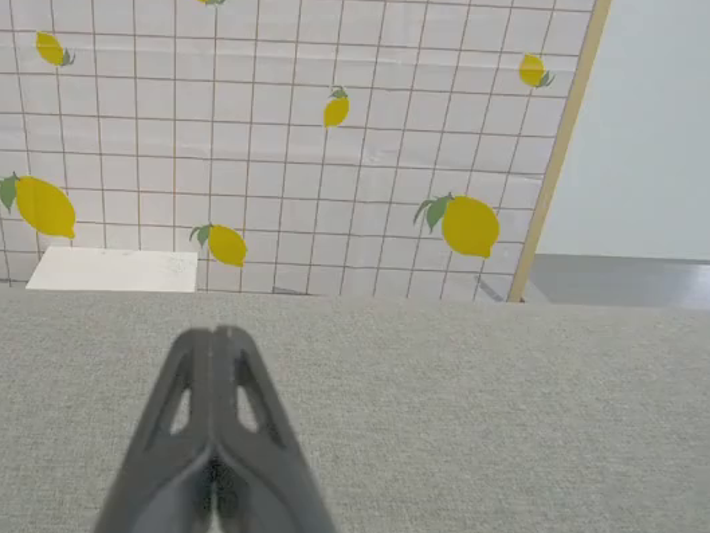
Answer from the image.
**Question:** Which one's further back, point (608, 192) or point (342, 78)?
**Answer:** point (608, 192)

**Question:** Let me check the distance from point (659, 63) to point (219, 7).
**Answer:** approx. 0.692m

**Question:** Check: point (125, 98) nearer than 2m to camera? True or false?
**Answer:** true

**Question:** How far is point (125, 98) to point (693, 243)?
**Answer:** approx. 0.999m

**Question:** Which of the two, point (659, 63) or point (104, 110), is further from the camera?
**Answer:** point (659, 63)

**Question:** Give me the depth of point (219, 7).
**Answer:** approx. 0.795m

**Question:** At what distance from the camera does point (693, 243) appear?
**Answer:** approx. 1.299m

